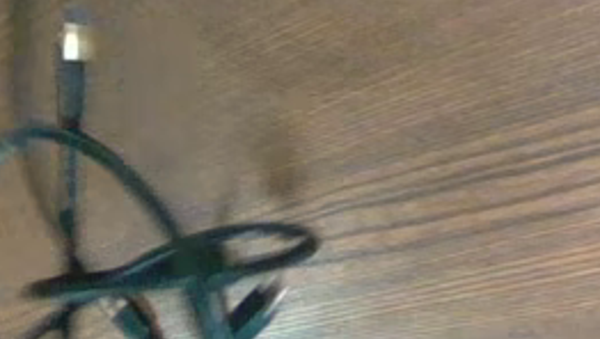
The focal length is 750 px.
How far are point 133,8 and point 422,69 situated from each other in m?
0.147

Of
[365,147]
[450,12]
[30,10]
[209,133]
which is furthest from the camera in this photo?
[30,10]

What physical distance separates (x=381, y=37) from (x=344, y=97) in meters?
0.031

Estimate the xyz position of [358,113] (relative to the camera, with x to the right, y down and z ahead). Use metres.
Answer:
(0.024, -0.025, 0.329)

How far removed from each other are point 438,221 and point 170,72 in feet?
0.475

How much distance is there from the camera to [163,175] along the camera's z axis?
37.9cm

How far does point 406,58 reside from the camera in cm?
31.5

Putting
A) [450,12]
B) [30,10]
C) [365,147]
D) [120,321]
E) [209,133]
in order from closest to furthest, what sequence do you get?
[450,12], [365,147], [209,133], [30,10], [120,321]

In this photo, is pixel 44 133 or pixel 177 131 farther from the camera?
pixel 44 133

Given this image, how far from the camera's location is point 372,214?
338 mm

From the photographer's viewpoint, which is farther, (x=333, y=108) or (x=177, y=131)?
(x=177, y=131)

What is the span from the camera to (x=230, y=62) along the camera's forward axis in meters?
0.349

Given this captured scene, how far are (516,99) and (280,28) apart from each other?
4.09 inches

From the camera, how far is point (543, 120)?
0.300 m

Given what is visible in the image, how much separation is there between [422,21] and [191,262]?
0.554 ft

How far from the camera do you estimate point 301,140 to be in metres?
0.343

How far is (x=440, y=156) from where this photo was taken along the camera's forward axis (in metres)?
0.319

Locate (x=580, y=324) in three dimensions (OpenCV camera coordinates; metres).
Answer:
(0.108, 0.060, 0.314)

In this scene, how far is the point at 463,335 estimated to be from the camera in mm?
334

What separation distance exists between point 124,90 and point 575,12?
0.695 feet

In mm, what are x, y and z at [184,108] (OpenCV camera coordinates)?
(-58, -30, 365)

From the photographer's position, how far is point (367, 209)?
0.338m

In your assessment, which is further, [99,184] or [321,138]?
[99,184]
